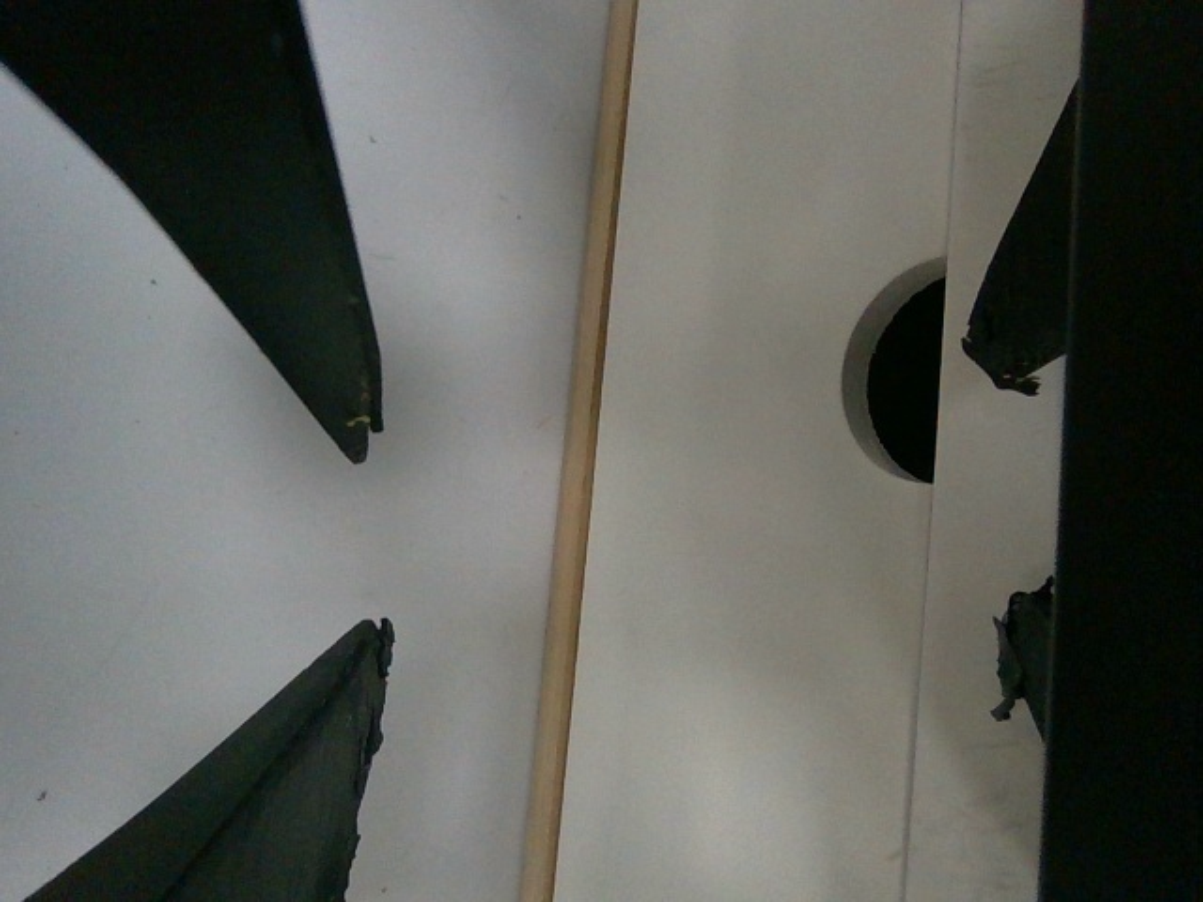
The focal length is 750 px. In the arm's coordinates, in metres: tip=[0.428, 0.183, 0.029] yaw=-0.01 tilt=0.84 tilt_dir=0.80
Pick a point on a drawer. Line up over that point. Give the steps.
Drawer: pixel (997, 153)
Where the gripper would land: (350, 558)
Offset right in the image ≈ 0.048 m
Offset up in the image ≈ 0.071 m
Image right, in the arm's axes = (cos(yaw), sin(yaw)) = (cos(-0.01), sin(-0.01)) = (1.000, -0.010)
Image up, in the arm's axes = (-sin(yaw), cos(yaw)) = (0.010, 1.000)
Move = offset right · image right + offset up · image up = 0.048 · (1.000, -0.010) + 0.071 · (0.010, 1.000) = (0.049, 0.071) m
Target = tip + move = (0.428, 0.183) + (0.049, 0.071) = (0.477, 0.254) m
Distance to move = √(0.049² + 0.071²) = 0.086 m
Lined up to begin with (within 0.02 m)? 0.086 ≥ 0.02, so no
